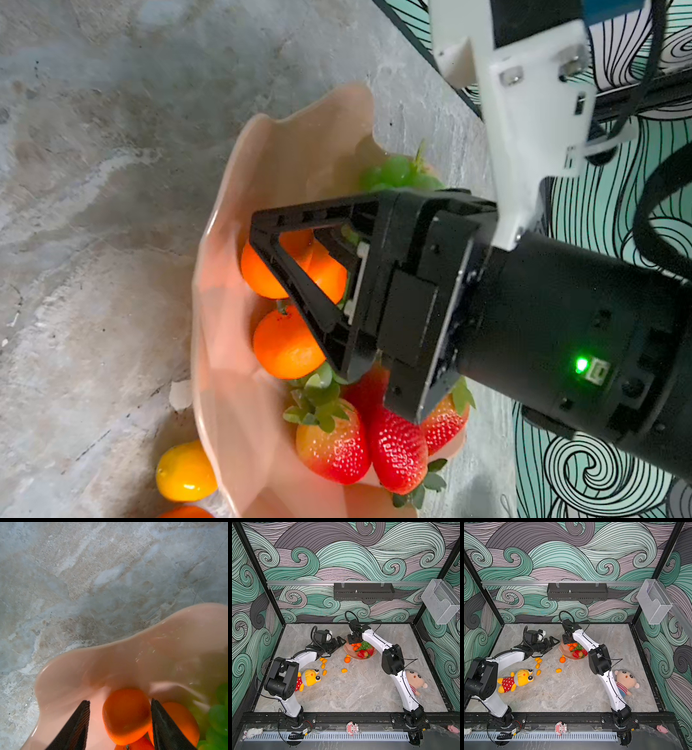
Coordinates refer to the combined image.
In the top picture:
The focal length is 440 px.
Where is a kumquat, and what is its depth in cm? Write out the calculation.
Pixel: (186, 471)
Endpoints: (174, 447), (193, 502)
Size in pixels = √((193 − 174)² + (502 − 447)²) = 58 px
Physical size ≈ 2.5 cm
Depth = focal length × physical size / size in pixels = 440 × 2.5 / 58 = 19.0 cm
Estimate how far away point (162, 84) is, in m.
0.221
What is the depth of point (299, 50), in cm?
31.0
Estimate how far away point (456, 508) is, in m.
0.467
